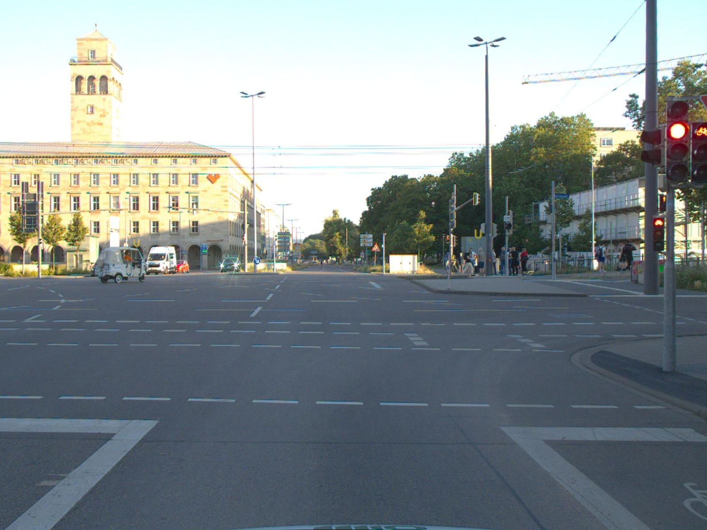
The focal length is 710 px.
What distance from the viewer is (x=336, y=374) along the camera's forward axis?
9.56 metres

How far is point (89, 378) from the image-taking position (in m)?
8.82

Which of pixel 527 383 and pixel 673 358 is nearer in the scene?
pixel 527 383

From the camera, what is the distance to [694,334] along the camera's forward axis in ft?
48.4

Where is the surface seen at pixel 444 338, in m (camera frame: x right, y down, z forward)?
(1.72, 1.33, 13.60)

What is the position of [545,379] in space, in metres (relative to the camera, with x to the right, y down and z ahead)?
(2.54, 1.43, 9.49)

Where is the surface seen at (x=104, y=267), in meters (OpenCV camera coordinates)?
(-12.25, 0.13, 34.84)

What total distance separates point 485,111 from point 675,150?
1484 inches

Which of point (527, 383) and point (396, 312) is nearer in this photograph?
point (527, 383)

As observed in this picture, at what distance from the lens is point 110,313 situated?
18.2 metres

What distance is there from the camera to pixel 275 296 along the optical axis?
24951 millimetres

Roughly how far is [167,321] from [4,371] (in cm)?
691

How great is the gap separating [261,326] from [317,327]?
1.21m

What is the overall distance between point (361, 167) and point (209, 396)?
29168mm

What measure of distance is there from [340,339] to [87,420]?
22.7 feet

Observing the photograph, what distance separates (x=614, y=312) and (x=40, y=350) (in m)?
13.9

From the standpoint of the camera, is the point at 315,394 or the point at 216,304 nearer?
the point at 315,394

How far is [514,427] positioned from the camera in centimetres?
682

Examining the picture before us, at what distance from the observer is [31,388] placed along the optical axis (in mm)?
8148

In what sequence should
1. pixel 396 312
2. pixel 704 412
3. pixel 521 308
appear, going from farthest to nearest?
pixel 521 308 > pixel 396 312 > pixel 704 412

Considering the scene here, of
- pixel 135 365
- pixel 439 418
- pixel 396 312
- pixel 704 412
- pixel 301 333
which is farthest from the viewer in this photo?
pixel 396 312

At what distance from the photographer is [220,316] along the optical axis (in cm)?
1779

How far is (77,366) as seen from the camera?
9.77 metres
